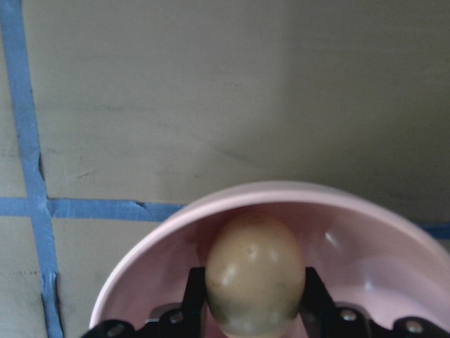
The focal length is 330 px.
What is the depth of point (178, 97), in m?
0.140
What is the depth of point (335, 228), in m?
0.142
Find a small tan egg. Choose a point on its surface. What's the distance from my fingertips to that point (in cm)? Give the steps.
Where the fingertips would meet: pixel (252, 287), depth ~ 16.0 cm
Small tan egg: pixel (254, 270), depth ~ 12.1 cm
Forward = object depth - fingertip depth = 12.1 - 16.0 = -3.9 cm
Right of the fingertips ~ -0.2 cm
Down from the fingertips ~ -2.0 cm
Distance = sqrt(forward**2 + right**2 + down**2) = sqrt((-3.9)**2 + (-0.2)**2 + (-2.0)**2) = 4.4 cm
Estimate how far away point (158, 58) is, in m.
0.136
